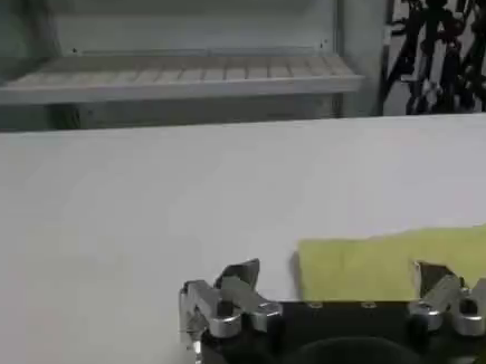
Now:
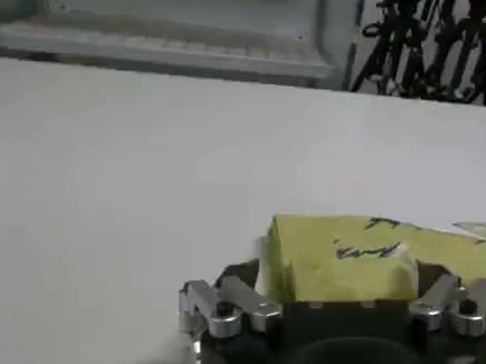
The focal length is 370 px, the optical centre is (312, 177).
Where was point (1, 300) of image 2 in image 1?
out of view
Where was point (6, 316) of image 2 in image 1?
out of view
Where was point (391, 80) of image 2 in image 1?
[426, 81]
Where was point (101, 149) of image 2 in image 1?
[117, 260]
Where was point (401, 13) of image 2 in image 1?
[429, 7]
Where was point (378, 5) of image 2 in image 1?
[403, 0]
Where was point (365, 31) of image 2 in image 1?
[392, 29]
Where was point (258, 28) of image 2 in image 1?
[275, 42]
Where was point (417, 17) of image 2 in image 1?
[449, 8]
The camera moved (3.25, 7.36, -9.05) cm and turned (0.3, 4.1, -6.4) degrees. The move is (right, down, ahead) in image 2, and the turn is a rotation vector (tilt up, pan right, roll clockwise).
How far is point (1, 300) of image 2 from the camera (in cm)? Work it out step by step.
In image 1: out of view, so can't triangulate
Depth ~ 19.5 cm
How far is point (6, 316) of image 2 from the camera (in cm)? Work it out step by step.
In image 1: out of view, so can't triangulate
Depth ~ 18.8 cm
